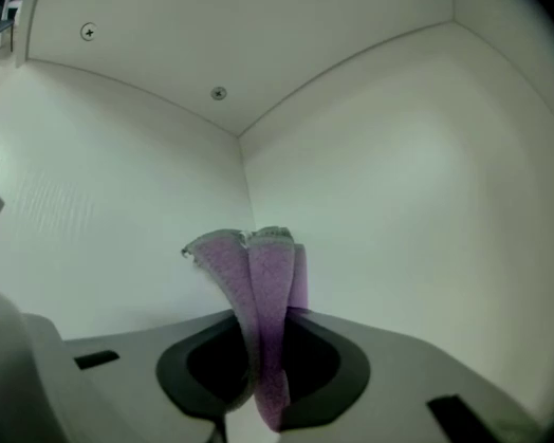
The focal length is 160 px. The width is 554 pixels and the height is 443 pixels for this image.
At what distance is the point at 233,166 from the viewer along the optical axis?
0.17 meters

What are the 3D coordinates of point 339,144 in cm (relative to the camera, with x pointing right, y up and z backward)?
(5.3, 6.5, -12.4)

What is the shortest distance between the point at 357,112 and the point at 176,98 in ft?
0.55

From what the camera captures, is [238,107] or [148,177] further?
[238,107]

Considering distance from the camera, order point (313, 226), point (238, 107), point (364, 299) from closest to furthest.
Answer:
point (364, 299), point (313, 226), point (238, 107)

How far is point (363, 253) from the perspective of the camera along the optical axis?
0.354 feet

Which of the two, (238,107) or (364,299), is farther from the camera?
(238,107)

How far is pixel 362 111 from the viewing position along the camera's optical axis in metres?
0.11

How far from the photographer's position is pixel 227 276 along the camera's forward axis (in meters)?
0.09

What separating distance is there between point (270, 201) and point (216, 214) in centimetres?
5.5

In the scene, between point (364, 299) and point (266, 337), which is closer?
point (266, 337)

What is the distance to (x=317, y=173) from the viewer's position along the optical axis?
134 millimetres

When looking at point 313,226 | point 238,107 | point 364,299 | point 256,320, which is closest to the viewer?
point 256,320

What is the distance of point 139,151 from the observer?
0.285 ft

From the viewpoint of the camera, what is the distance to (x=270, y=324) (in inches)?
3.23

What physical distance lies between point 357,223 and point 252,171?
0.12 metres

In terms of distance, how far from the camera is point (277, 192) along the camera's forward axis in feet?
0.51

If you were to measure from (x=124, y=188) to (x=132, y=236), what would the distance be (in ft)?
0.10

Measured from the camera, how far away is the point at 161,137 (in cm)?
10.4

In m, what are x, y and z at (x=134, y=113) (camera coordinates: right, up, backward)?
(-0.111, 0.089, -0.086)

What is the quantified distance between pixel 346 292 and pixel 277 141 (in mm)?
157

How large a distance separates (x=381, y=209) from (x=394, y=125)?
0.07 meters

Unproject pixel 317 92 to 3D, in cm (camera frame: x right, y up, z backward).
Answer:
(4.3, 13.2, -13.8)
